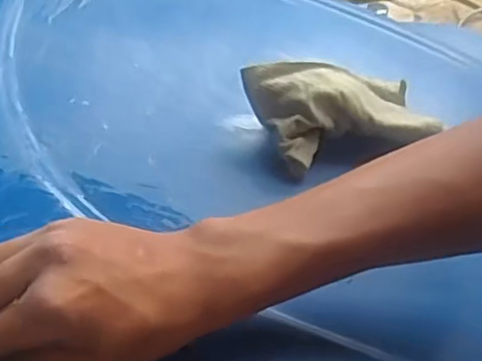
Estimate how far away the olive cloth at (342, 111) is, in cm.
43.7
